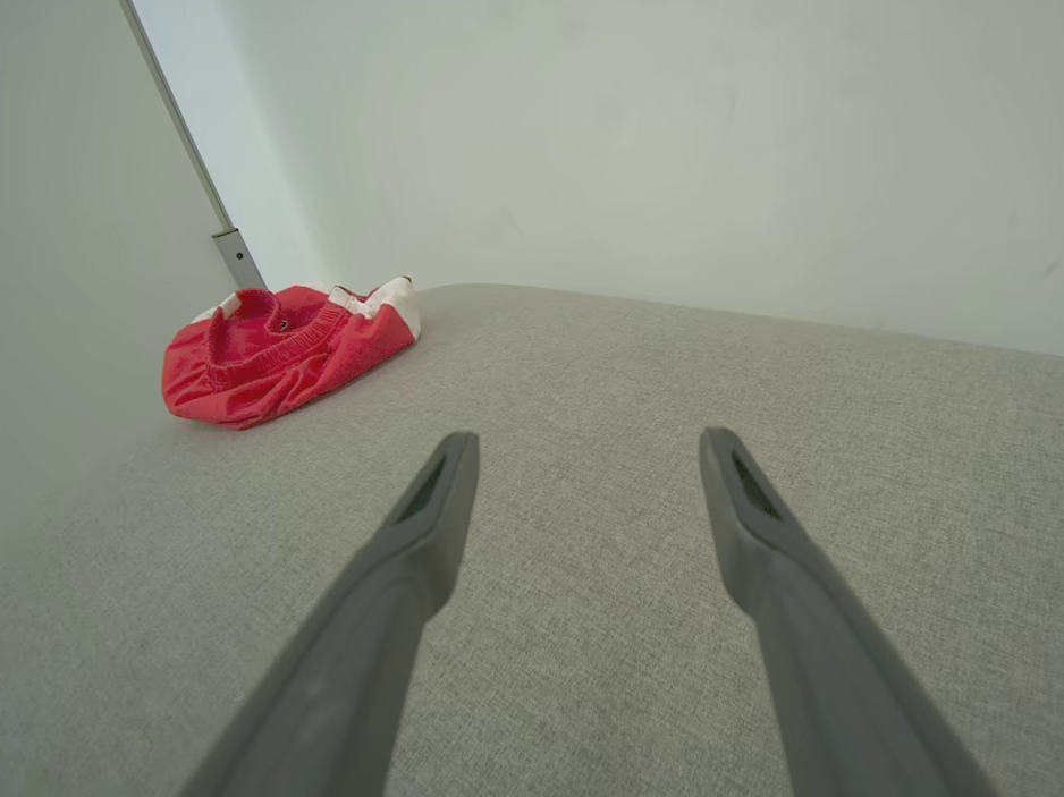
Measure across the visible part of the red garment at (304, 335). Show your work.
Actual size ~ 19.4 cm
Edges: (163, 390), (415, 293)
Size in the image = sqrt((415 - 163)**2 + (390 - 293)**2) = 270 px
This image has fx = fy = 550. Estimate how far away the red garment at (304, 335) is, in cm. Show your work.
Distance from the camera = focal length * actual size / size in the image = 550 * 19.4 / 270 = 39.5 cm
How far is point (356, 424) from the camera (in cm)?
34.4
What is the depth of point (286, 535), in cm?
27.2
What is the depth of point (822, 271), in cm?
51.9
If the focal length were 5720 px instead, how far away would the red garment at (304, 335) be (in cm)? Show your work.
Distance from the camera = focal length * actual size / size in the image = 5720 * 19.4 / 270 = 411.0 cm
